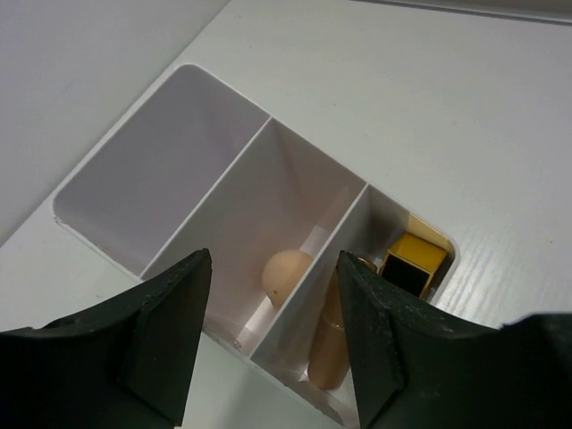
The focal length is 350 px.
Estimate depth: the surface at (x=170, y=336). Answer: 10.1 centimetres
Can you tell how far the surface at (x=113, y=203) is from the camera? Answer: 16.7 centimetres
What's the z-distance of the surface at (x=143, y=392) from the camera? Answer: 8.2 centimetres
distance from the surface at (x=143, y=392) to the surface at (x=113, y=203)? Answer: 10.9 centimetres
Need depth of the surface at (x=371, y=62) from the camera. Answer: 32.8 centimetres
